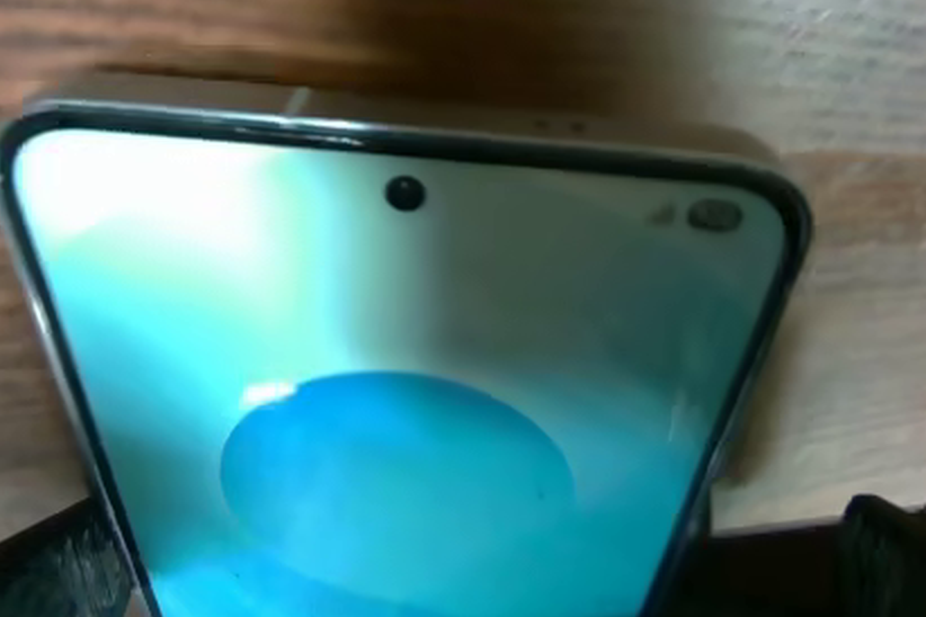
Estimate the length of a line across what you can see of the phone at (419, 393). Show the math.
Actual span: about 7.1 cm
Edge pixels: (56, 366), (732, 418)
Span in the image = sqrt((732 - 56)^2 + (418 - 366)^2) = 678 px
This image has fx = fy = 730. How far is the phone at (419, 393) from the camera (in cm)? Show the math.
Distance from the camera = focal length * actual span / span in the image = 730 * 7.1 / 678 = 7.6 cm
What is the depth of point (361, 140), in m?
0.061
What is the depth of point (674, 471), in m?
0.083
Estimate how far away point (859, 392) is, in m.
0.157
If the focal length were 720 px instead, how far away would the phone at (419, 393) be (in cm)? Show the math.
Distance from the camera = focal length * actual span / span in the image = 720 * 7.1 / 678 = 7.5 cm
